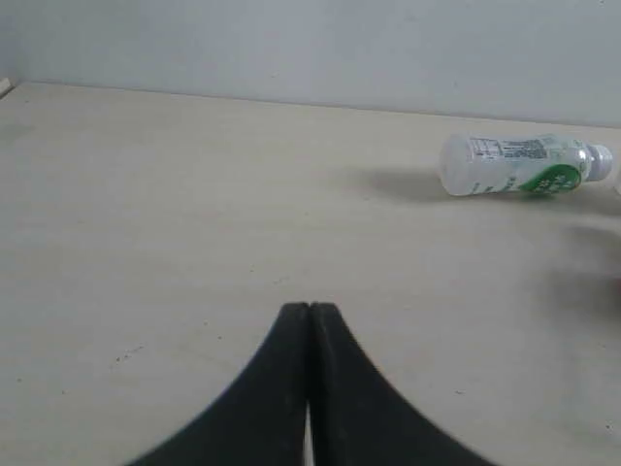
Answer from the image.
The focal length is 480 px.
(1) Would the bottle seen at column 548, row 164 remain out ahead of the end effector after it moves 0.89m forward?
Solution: no
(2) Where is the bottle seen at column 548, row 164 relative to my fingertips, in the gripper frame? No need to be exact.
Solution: 0.24m right, 0.05m down, 0.36m forward
